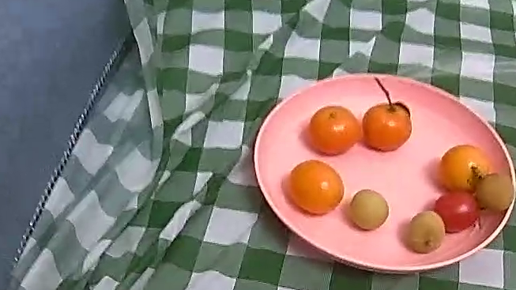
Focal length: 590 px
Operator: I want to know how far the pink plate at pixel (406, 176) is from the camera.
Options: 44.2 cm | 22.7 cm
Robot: 44.2 cm
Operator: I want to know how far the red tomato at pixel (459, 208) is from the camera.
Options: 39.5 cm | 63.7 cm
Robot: 39.5 cm
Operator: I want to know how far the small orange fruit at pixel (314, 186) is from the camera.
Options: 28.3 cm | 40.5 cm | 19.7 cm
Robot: 40.5 cm
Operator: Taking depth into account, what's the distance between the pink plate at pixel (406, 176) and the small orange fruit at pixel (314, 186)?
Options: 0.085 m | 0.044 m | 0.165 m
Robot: 0.085 m
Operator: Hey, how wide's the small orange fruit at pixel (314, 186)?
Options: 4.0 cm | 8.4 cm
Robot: 4.0 cm
